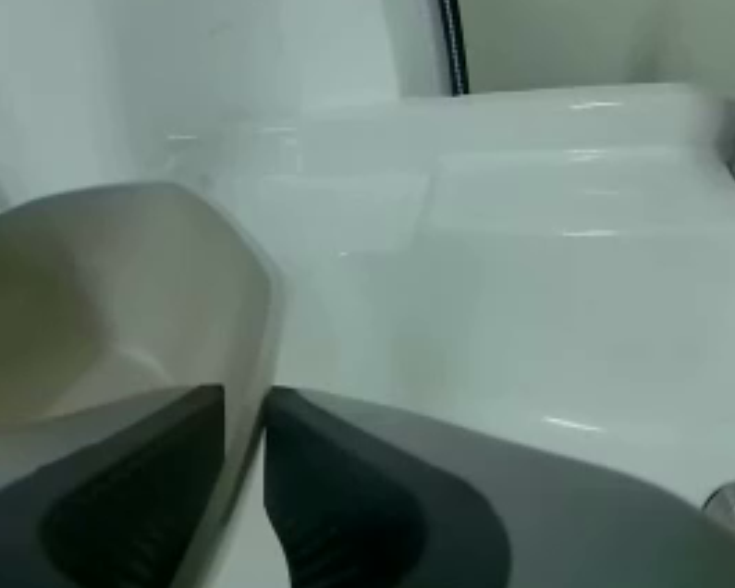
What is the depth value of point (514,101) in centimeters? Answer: 28 cm.
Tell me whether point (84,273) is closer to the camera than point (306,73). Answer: Yes.
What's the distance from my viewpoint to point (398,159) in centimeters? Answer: 33 cm.
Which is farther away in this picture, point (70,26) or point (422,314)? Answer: Point (70,26).
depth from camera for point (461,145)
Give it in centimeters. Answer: 31 cm.
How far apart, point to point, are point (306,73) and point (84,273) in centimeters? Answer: 24 cm.
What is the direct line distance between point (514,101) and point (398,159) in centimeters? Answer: 10 cm.
